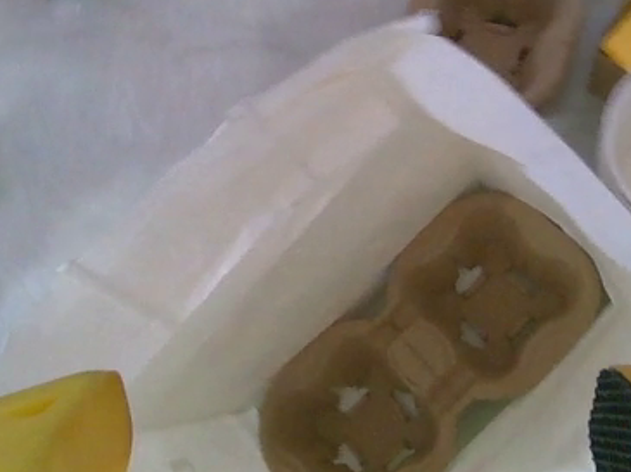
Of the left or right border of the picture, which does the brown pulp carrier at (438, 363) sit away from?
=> Left
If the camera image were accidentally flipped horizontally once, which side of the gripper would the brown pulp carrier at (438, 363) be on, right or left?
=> Left
